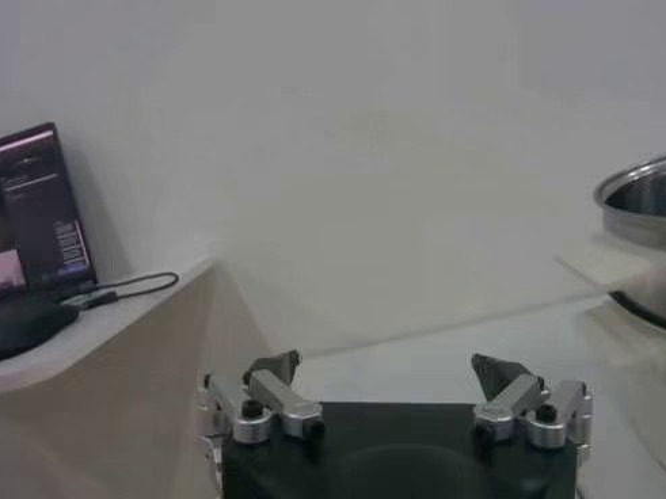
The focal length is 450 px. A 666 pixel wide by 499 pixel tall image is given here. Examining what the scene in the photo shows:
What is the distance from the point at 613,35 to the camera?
52.9 centimetres

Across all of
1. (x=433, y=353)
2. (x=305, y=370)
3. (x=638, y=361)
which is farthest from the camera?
(x=305, y=370)

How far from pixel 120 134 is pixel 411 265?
1.585 feet

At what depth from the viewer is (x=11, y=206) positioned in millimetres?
732

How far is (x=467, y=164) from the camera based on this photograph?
0.613m

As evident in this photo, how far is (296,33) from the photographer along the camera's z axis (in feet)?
2.020

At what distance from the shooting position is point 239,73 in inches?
25.37

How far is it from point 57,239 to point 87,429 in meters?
0.366

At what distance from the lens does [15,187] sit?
0.727 meters

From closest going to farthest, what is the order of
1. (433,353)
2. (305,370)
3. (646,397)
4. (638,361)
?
(638,361) < (646,397) < (433,353) < (305,370)

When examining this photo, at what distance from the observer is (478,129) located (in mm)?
599

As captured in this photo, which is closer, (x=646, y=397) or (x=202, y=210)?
(x=646, y=397)

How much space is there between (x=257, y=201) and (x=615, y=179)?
1.569 ft

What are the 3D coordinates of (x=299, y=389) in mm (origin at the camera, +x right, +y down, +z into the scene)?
(-46, 198, 634)

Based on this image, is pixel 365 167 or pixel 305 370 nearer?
pixel 365 167

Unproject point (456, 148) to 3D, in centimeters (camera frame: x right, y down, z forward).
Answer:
(17.3, -14.1, 61.0)

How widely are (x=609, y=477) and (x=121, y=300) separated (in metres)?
0.552

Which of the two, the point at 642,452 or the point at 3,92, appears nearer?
the point at 642,452

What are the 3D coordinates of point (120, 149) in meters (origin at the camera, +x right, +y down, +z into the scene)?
(-0.323, -0.152, 0.707)

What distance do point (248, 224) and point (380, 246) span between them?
0.204m

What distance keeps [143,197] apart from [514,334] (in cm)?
59.2

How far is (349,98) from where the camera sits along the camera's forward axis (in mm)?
623

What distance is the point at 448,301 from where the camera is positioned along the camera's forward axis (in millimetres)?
664
